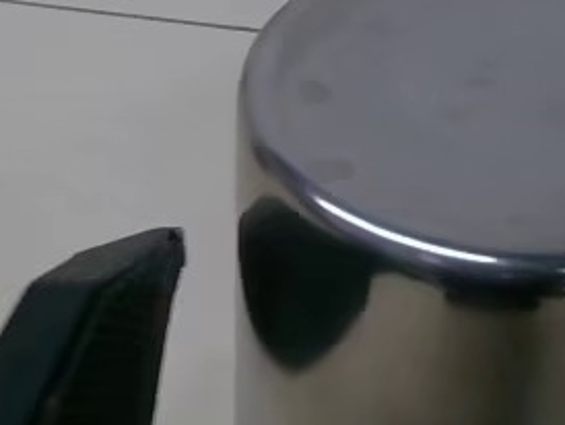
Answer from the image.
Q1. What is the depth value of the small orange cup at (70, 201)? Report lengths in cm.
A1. I don't see any small orange cup in this image.

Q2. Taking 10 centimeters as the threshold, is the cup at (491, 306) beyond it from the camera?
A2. No.

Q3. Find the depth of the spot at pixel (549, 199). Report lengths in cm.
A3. 6.7 centimeters.

